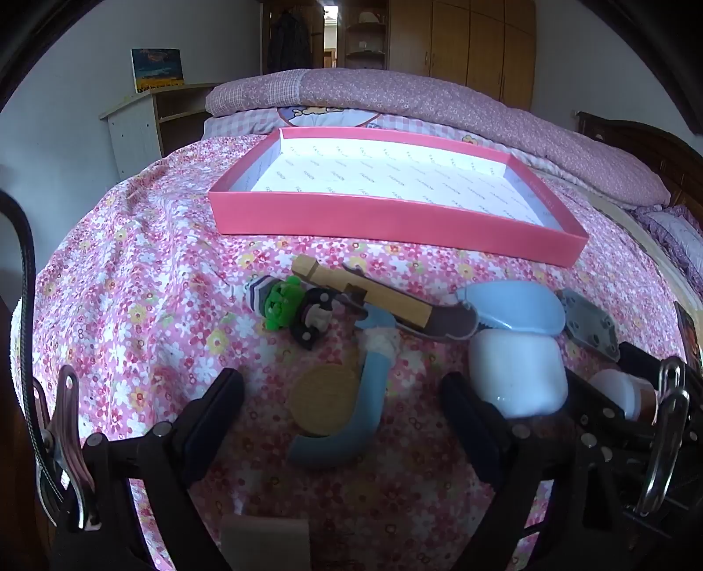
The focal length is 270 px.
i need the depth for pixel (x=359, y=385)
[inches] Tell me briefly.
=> Roughly 3.8 inches.
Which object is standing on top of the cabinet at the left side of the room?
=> A colorful rectangular picture.
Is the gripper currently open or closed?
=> It is open.
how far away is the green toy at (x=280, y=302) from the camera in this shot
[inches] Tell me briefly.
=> Estimated at 4.8 inches.
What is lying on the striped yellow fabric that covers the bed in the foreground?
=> The fabric is pink and floral, not striped yellow.
